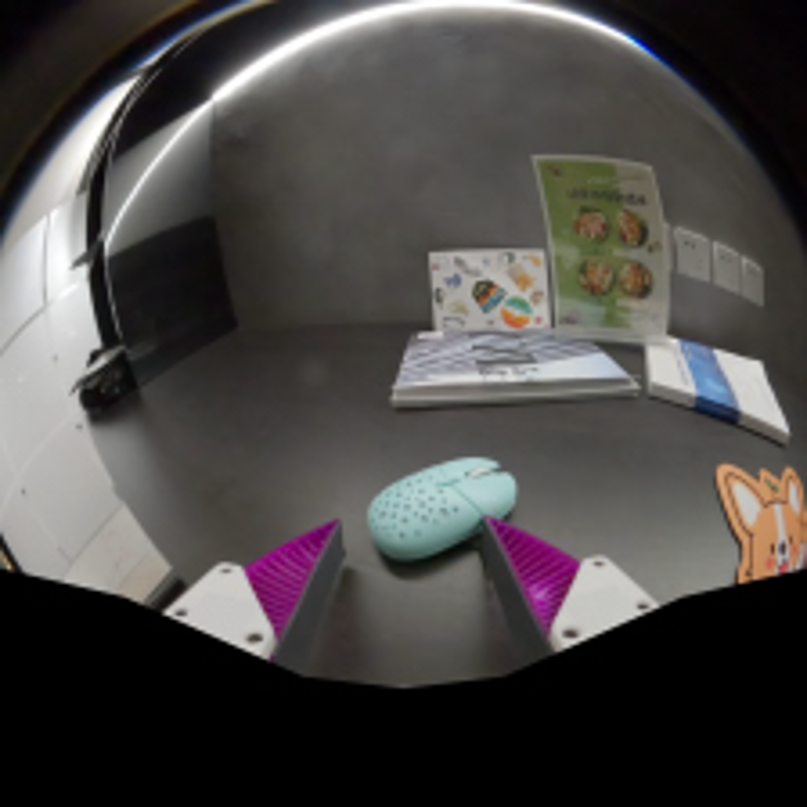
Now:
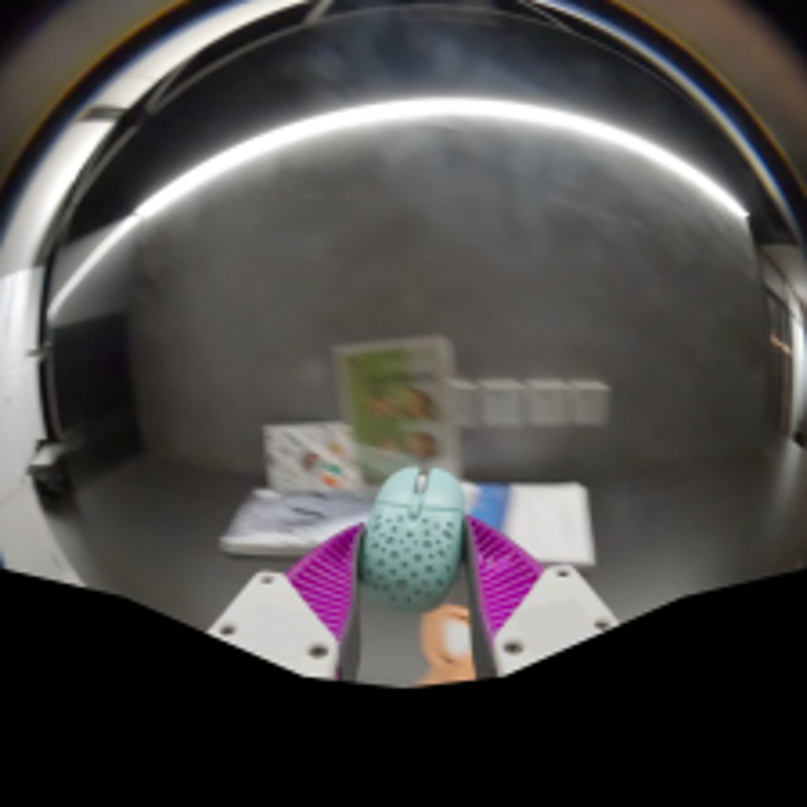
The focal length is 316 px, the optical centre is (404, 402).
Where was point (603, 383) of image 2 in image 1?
[761, 267]
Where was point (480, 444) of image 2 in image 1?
[676, 296]
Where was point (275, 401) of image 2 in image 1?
[435, 227]
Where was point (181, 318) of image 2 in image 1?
[291, 160]
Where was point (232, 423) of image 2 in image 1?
[369, 261]
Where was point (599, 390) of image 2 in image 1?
[760, 273]
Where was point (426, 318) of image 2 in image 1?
[616, 151]
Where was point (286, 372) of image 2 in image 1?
[450, 192]
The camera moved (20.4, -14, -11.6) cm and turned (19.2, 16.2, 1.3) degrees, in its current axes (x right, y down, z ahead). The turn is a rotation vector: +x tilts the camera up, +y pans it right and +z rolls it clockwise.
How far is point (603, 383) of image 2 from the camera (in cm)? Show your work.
In image 1: (761, 267)
Lens distortion: too large to triangulate
Depth ≈ 59.9 cm
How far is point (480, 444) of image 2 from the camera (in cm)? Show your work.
In image 1: (676, 296)
Lens distortion: too large to triangulate
Depth ≈ 66.9 cm
